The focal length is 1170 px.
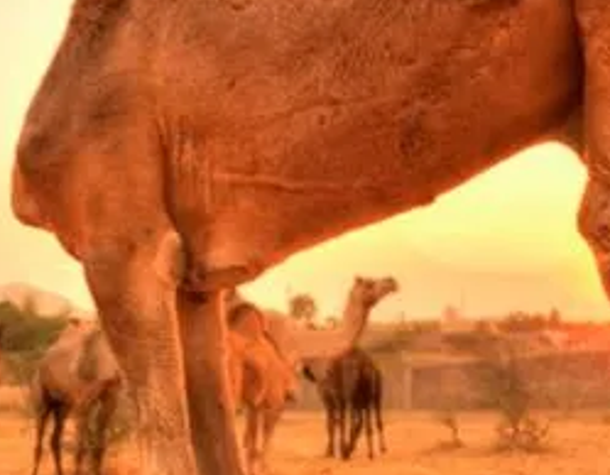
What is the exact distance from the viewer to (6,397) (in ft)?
109

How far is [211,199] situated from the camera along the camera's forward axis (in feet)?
11.8

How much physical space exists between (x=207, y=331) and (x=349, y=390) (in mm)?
17237

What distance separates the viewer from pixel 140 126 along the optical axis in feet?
12.0

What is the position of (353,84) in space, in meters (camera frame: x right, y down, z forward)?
(0.13, -0.42, 3.29)

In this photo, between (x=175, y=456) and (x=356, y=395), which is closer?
(x=175, y=456)

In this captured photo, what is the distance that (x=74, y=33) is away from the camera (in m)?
3.96

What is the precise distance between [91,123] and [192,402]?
1113 mm

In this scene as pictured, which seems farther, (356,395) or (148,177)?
(356,395)

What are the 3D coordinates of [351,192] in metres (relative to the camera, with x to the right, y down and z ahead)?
(0.13, -0.13, 3.42)

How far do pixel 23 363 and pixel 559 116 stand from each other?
29.3m

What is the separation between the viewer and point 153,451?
358 cm

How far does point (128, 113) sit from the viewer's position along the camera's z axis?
145 inches

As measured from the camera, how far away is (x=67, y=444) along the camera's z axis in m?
19.7

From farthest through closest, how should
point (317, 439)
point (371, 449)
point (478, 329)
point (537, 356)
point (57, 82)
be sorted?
point (478, 329), point (537, 356), point (317, 439), point (371, 449), point (57, 82)

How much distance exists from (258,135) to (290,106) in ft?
0.44

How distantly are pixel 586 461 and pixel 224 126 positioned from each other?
14.3m

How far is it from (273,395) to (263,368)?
58 centimetres

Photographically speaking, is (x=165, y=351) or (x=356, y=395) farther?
(x=356, y=395)

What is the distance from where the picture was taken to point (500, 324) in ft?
162

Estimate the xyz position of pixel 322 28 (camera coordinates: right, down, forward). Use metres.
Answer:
(0.04, -0.58, 3.34)

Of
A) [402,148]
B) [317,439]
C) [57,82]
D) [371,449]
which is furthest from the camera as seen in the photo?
[317,439]
